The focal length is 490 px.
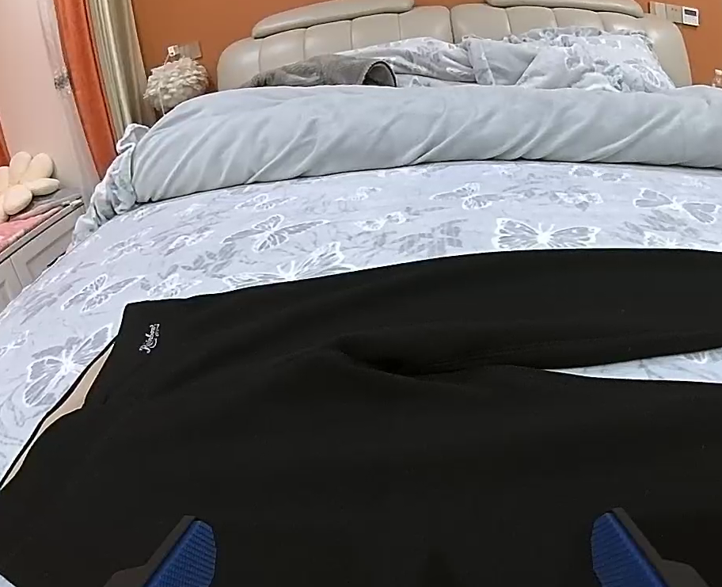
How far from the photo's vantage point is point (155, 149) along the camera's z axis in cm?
105.4

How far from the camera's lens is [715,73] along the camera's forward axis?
1.586m

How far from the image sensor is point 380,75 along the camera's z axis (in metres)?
1.283

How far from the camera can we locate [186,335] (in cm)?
44.6

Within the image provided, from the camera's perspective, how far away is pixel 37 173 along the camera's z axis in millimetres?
1845

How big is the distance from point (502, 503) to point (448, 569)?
0.047 m

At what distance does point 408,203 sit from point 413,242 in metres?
0.163

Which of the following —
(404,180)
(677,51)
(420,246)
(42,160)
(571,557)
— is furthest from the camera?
(42,160)

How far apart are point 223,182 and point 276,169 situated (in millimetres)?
129

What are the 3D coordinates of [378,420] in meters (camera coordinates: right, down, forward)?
(0.011, 0.077, 0.290)

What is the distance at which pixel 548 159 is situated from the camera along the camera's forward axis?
862 mm

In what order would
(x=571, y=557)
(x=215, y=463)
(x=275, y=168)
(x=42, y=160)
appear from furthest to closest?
(x=42, y=160), (x=275, y=168), (x=215, y=463), (x=571, y=557)

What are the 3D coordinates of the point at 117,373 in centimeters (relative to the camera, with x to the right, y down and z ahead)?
(-22.8, 6.6, 41.0)

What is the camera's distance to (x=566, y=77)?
1.147 m

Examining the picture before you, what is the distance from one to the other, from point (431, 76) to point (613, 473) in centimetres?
130.8

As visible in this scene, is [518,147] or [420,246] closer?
[420,246]

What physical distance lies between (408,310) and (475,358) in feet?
0.302

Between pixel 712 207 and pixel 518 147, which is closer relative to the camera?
pixel 712 207

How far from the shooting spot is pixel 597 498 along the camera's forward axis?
0.217 meters

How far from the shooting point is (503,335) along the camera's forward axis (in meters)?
0.337

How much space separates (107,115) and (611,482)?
84.15 inches

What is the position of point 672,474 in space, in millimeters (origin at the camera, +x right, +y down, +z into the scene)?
(173, 94, 217)

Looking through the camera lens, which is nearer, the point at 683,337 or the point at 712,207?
the point at 683,337
